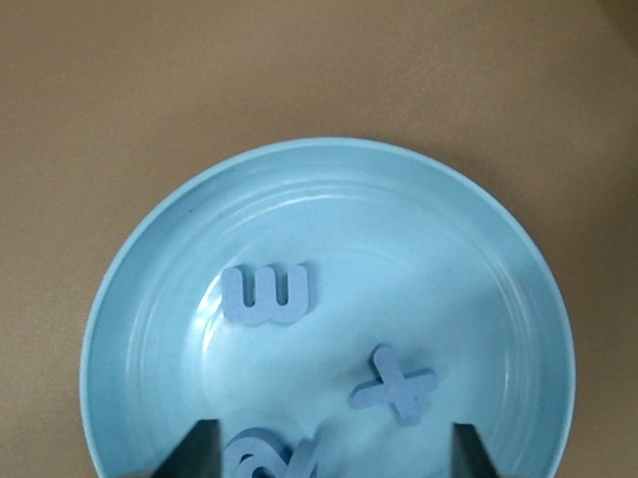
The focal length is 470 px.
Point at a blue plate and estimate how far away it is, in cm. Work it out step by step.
Position in the image: (424, 270)
Endpoints: (84, 348), (572, 348)
Apparent size = 572 - 84 = 488 px
Real size ~ 19.3 cm
Distance = focal length * real size / apparent size = 470 * 19.3 / 488 = 18.6 cm
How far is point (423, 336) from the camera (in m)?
0.207
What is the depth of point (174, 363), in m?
0.200
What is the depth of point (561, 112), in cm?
20.7
